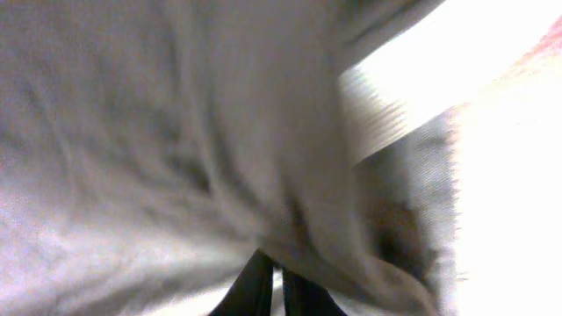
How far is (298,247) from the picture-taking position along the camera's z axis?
10.4cm

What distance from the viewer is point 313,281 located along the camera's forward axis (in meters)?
0.068

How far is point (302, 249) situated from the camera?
10.4 cm
